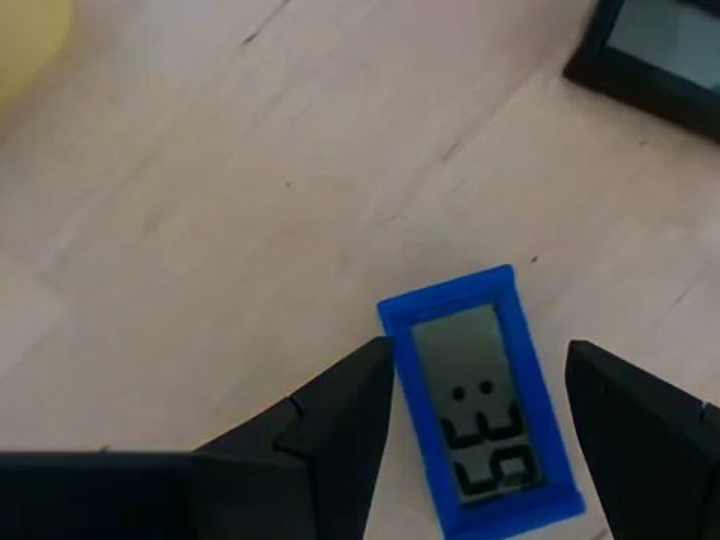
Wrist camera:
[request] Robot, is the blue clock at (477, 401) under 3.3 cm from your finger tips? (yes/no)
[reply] Yes
